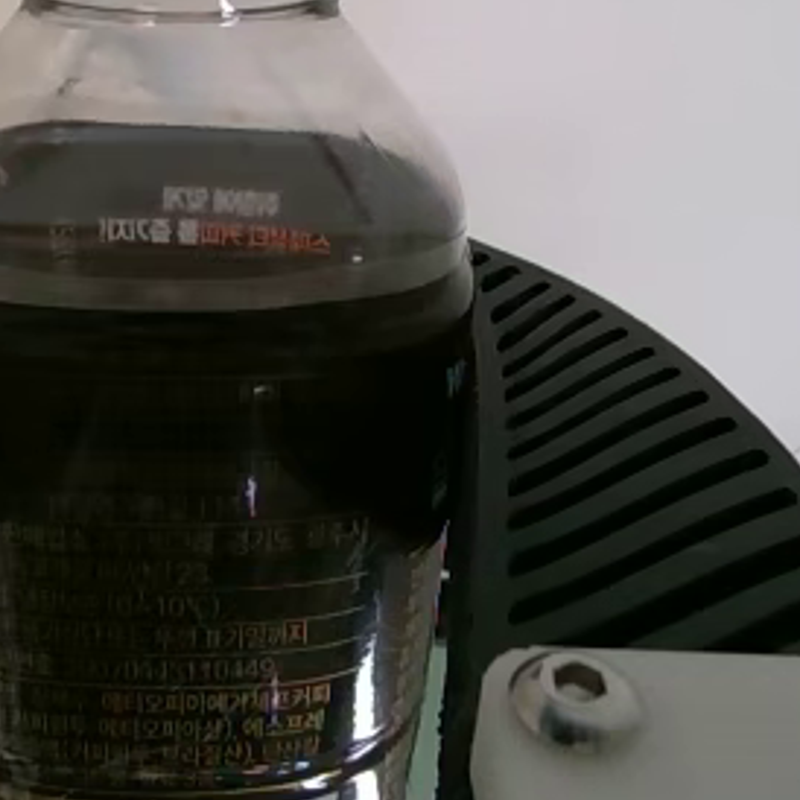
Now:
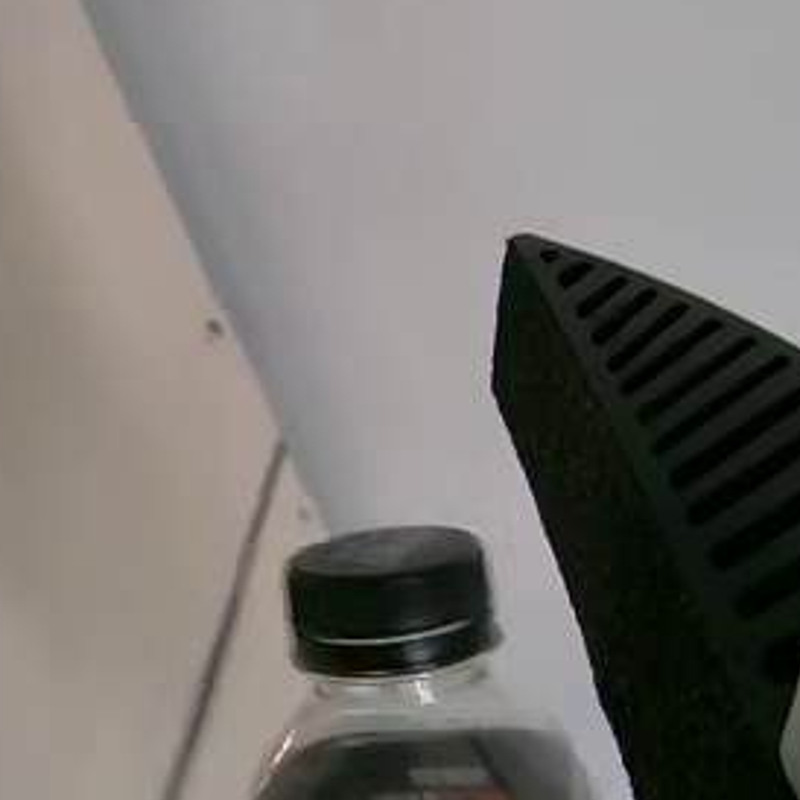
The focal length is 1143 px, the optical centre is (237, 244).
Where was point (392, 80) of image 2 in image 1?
out of view
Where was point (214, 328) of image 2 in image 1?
out of view
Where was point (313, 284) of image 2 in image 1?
out of view
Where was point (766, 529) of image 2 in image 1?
on the gripper
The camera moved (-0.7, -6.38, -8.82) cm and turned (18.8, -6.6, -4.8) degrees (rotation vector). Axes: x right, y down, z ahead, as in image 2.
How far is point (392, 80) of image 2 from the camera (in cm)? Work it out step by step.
Same point in image 1: out of view, so can't triangulate
Estimated depth ≈ 58.8 cm
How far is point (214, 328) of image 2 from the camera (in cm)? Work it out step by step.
Same point in image 1: out of view, so can't triangulate
Estimated depth ≈ 75.9 cm
